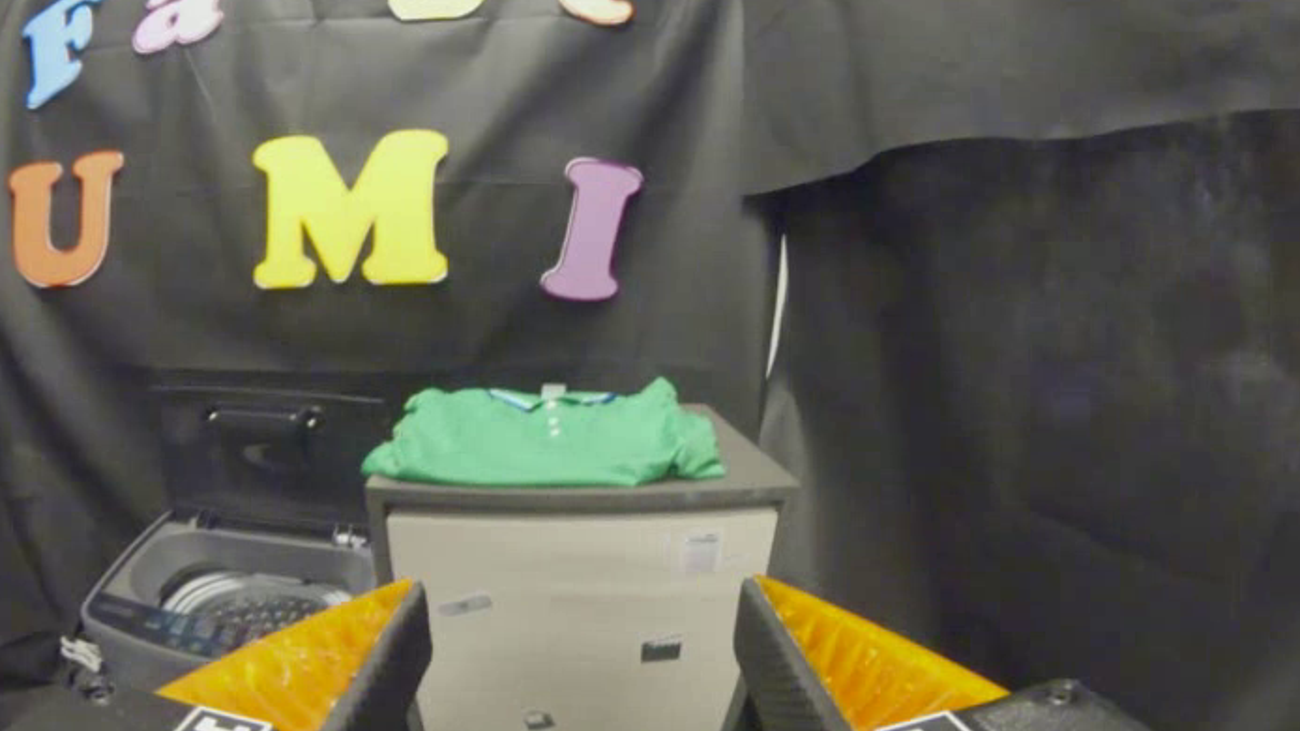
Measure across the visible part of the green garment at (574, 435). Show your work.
True span ≈ 31.9 cm
Opposite edges: (381, 445), (713, 429)
Apparent span = √((713 - 381)² + (445 - 429)²) = 332 px
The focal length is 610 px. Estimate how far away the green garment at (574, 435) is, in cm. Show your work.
Depth = focal length · true span / apparent span = 610 · 31.9 / 332 = 58.6 cm
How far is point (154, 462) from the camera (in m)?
0.980
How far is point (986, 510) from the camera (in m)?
0.599
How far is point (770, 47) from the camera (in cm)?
92.5
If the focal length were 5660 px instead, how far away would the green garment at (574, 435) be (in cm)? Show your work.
Depth = focal length · true span / apparent span = 5660 · 31.9 / 332 = 543.8 cm
